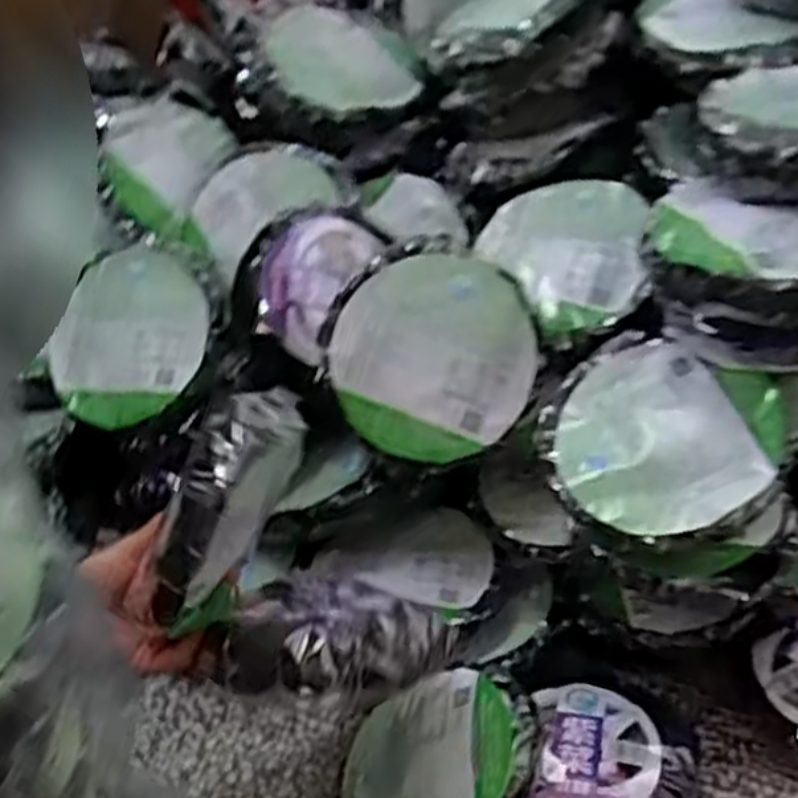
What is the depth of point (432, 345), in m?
0.747
